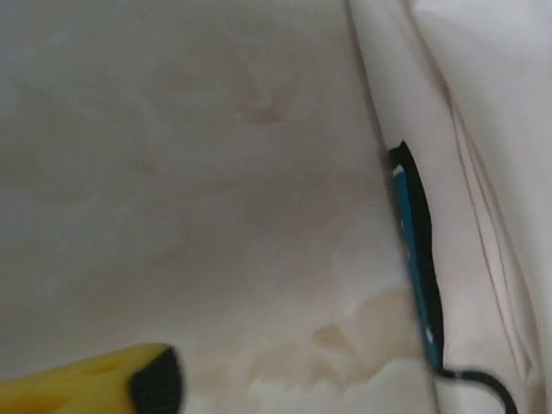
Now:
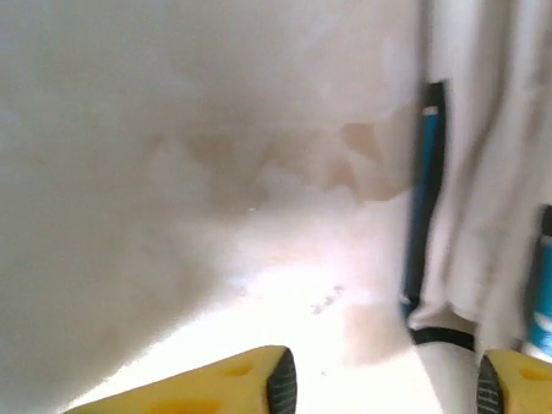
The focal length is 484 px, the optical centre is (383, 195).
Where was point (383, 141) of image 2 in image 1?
[352, 333]
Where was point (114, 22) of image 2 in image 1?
[123, 316]
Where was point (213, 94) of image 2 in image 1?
[201, 342]
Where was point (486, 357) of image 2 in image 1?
on the gripper
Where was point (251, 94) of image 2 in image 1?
[231, 333]
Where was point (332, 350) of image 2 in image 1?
out of view
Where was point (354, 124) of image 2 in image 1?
[322, 328]
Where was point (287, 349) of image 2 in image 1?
on the gripper
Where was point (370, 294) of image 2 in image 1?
out of view
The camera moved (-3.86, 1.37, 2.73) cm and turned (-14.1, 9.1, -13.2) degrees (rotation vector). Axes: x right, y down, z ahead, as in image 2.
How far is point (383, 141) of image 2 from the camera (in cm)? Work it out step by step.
Match in image 1: (352, 333)
Lens distortion: small
With the camera's turn undone = (352, 333) rotated by (14.1, -9.1, 13.2) degrees = (259, 194)
Shift in x = 259 - 383 = -124 px
Pixels from centre = 259 - 383 = -124 px
Depth = (focal length × move right - pixels from centre × move ahead) / shift = (484 × (-3.86) - (-124) × 2.73) / (-124) = (-1868.24 - (-338.52)) / (-124) = -1529.72 / (-124) = 12.3 cm
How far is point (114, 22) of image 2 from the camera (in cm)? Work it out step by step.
Match in image 1: (123, 316)
Lens distortion: small
With the camera's turn undone = (123, 316) rotated by (14.1, -9.1, 13.2) degrees = (10, 125)
Shift in x = 10 - 114 = -104 px
Pixels from centre = 10 - 383 = -373 px
Depth = (focal length × move right - pixels from centre × move ahead) / shift = (484 × (-3.86) - (-373) × 2.73) / (-104) = (-1868.24 - (-1018.29)) / (-104) = -849.95 / (-104) = 8.2 cm
